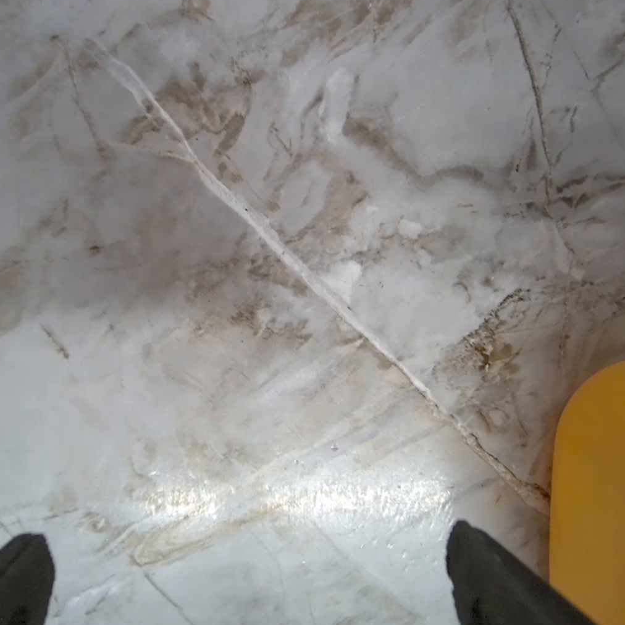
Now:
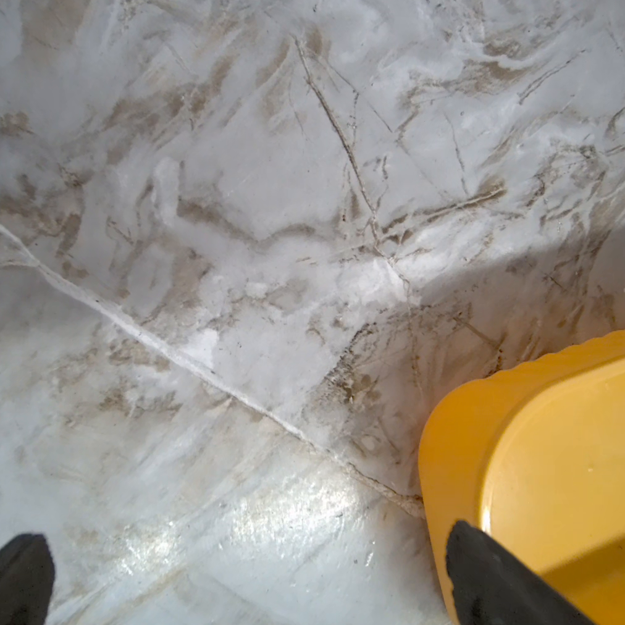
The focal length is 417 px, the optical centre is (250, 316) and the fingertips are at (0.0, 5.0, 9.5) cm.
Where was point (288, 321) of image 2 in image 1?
[437, 269]
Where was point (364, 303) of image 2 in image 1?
[521, 266]
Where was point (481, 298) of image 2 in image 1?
out of view
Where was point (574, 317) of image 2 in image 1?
out of view
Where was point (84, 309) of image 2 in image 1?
[232, 216]
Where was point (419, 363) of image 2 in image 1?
[567, 343]
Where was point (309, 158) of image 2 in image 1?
[492, 94]
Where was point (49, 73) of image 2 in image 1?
out of view
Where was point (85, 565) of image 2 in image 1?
[191, 476]
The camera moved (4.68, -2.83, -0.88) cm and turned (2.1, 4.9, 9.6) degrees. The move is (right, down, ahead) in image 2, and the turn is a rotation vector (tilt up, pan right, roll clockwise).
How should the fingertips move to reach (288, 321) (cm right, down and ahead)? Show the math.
Match in image 1: (437, 269)
Lens distortion: small
Without the rotation = (437, 269) rotated by (-2.1, -4.9, -9.6) degrees = (386, 259)
Shift in x = 386 - 288 = 98 px
Pixels from centre = 386 - 250 = 136 px
Depth = (focal length * move right - pixels from centre * move ahead) / shift = (417 * 4.68 - 136 * (-0.88)) / 98 = (1951.56 - (-119.68)) / 98 = 2071.24 / 98 = 21.1 cm
Right of the camera = (x - centre x) * depth / focal length = (288 - 250) * 21.1 / 417 = 1.9 cm
Down from the camera = (y - centre y) * depth / focal length = (321 - 316) * 21.1 / 417 = 0.3 cm
Offset = (right, down, depth) - fingertips = (1.9, 0.3, 21.1) - (0.0, 5.0, 9.5) = (1.9, -4.7, 11.6) cm
Between the fingers? no
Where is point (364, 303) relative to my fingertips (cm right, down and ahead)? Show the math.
Match in image 1: (521, 266)
Lens distortion: small
Without the rotation = (521, 266) rotated by (-2.1, -4.9, -9.6) degrees = (462, 244)
Shift in x = 462 - 364 = 98 px
Pixels from centre = 462 - 250 = 212 px
Depth = (focal length * move right - pixels from centre * move ahead) / shift = (417 * 4.68 - 212 * (-0.88)) / 98 = (1951.56 - (-186.56)) / 98 = 2138.12 / 98 = 21.8 cm
Right of the camera = (x - centre x) * depth / focal length = (364 - 250) * 21.8 / 417 = 6.0 cm
Down from the camera = (y - centre y) * depth / focal length = (303 - 316) * 21.8 / 417 = -0.7 cm
Offset = (right, down, depth) - fingertips = (6.0, -0.7, 21.8) - (0.0, 5.0, 9.5) = (6.0, -5.7, 12.3) cm
Between the fingers? no
